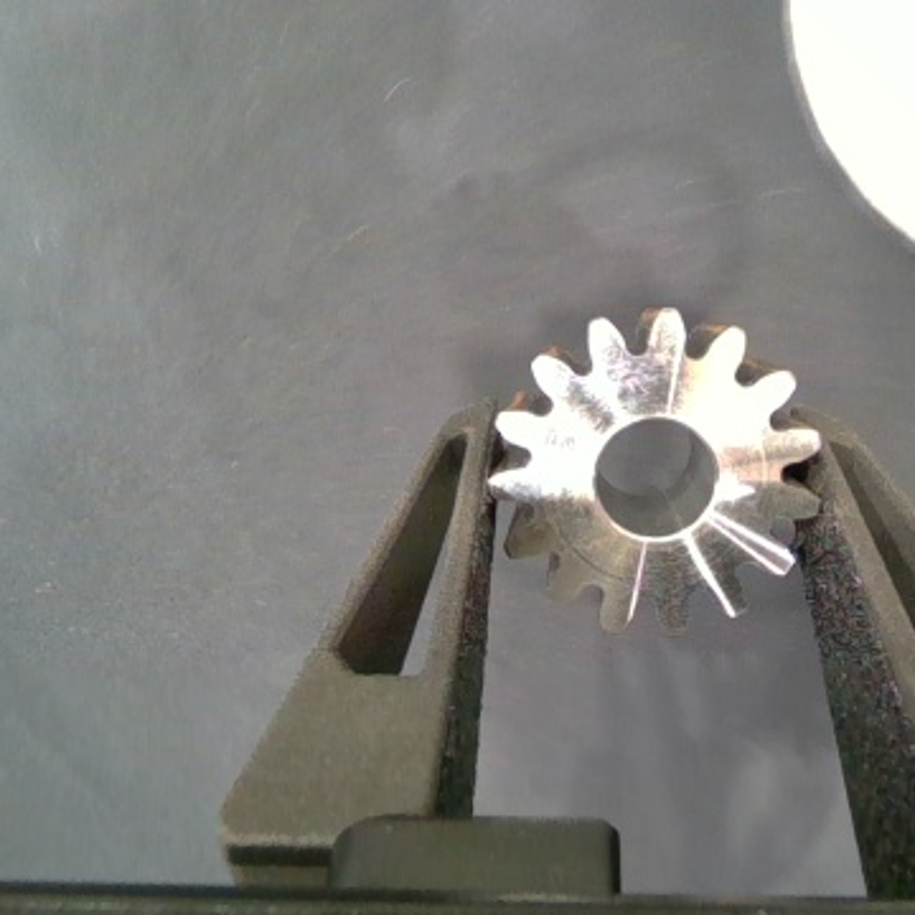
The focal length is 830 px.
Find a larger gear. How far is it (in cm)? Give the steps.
Position in the image: (654, 545)
Edge pixels: (650, 313), (661, 621)
Apparent size = sqrt((661 - 650)^2 + (621 - 313)^2) = 308 px
Real size ≈ 4.0 cm
Depth = focal length * real size / apparent size = 830 * 4.0 / 308 = 10.8 cm
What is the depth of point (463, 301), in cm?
20.1
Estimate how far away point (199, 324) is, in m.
0.201
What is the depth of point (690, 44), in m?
0.196
